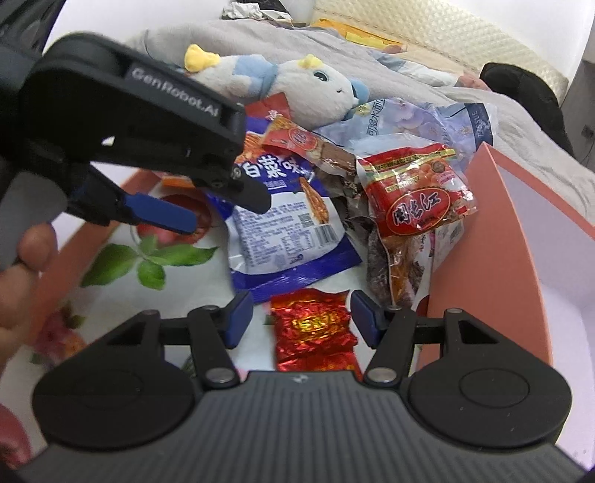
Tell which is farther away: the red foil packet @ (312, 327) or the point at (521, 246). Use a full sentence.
Of the red foil packet @ (312, 327) and the point at (521, 246), the more distant from the viewpoint is the red foil packet @ (312, 327).
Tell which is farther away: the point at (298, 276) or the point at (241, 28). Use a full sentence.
Of the point at (298, 276) and the point at (241, 28), the more distant from the viewpoint is the point at (241, 28).
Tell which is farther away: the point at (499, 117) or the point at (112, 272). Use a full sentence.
Of the point at (499, 117) and the point at (112, 272), the more distant from the viewpoint is the point at (499, 117).
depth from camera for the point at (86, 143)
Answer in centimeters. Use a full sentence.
Looking through the camera, the point at (86, 143) is about 7.7 cm away.
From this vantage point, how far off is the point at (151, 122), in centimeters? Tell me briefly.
The depth of the point at (151, 122) is 7.6 cm.
